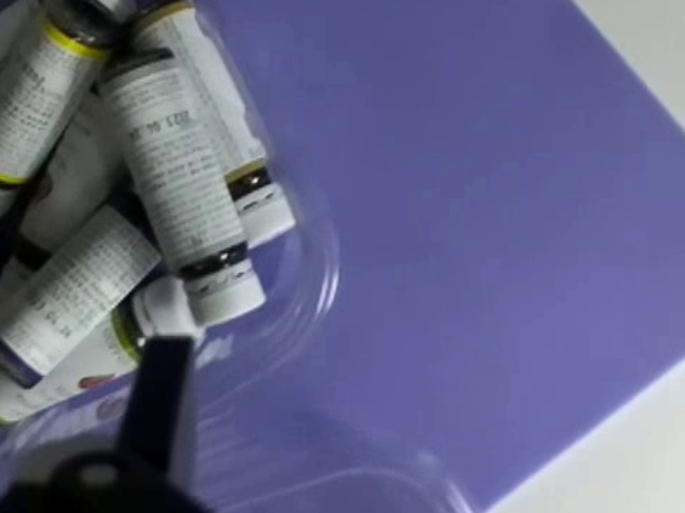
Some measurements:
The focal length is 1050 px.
1. camera to the lid at (352, 506) distance pls
[1] 73 cm
[2] 34 cm
[2]
2. Quick one: depth of the spot at pixel (76, 359)?
[1] 32 cm
[2] 58 cm
[1]
3. Could you estimate how far the spot at pixel (445, 459) is from the camera?
[1] 52 cm
[2] 33 cm
[2]
4. Please determine how far apart the lid at (352, 506) and the spot at pixel (577, 106) are.
[1] 21 cm
[2] 14 cm
[2]
5. Any idea how far the spot at pixel (76, 359) is from the spot at pixel (266, 332)?
[1] 6 cm
[2] 1 cm
[3] 12 cm
[4] 3 cm
[1]
6. Where along the depth axis is the spot at pixel (266, 332), counting from the camera?
[1] 16 cm
[2] 34 cm
[2]
7. How distant is the spot at pixel (439, 307) from the spot at pixel (584, 306)?
[1] 4 cm
[2] 17 cm
[3] 8 cm
[4] 2 cm
[1]
